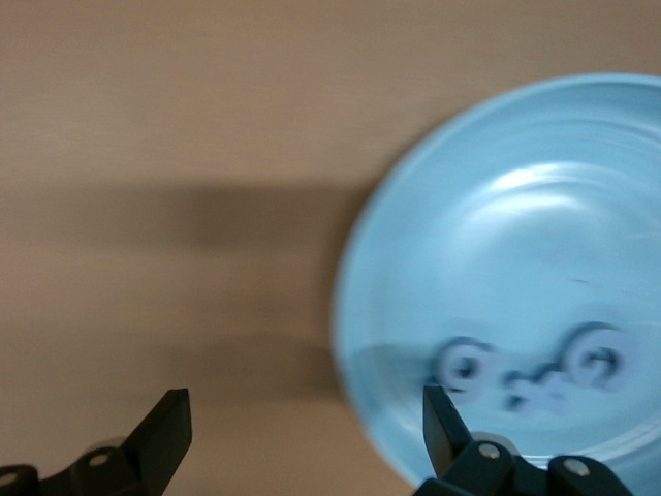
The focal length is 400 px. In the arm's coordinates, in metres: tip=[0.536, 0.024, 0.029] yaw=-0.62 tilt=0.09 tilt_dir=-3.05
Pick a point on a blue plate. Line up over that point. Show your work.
Blue plate: at (499, 281)
Where the gripper would land: (314, 358)
Offset right in the image ≈ 0.086 m
Offset up in the image ≈ 0.040 m
Image right, in the arm's axes = (cos(yaw), sin(yaw)) = (cos(-0.62), sin(-0.62)) = (0.814, -0.581)
Image up, in the arm's axes = (-sin(yaw), cos(yaw)) = (0.581, 0.814)
Move = offset right · image right + offset up · image up = 0.086 · (0.814, -0.581) + 0.040 · (0.581, 0.814) = (0.093, -0.017) m
New position = tip + move = (0.536, 0.024) + (0.093, -0.017) = (0.629, 0.007) m
Length of the move = √(0.093² + (-0.017)²) = 0.095 m
Lined up to begin with (within 0.02 m)? 0.095 ≥ 0.02, so no
